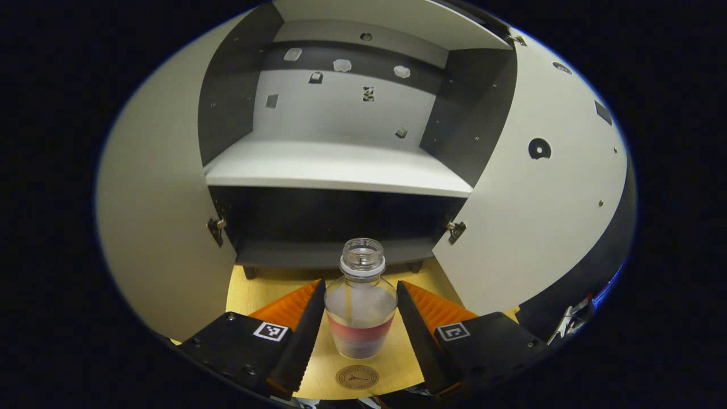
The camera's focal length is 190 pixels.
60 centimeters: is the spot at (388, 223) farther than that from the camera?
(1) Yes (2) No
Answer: 2
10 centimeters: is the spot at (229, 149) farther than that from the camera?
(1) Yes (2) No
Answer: 1
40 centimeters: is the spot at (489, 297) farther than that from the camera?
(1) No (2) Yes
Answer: 1
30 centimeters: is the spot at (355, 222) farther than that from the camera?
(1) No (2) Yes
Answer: 2
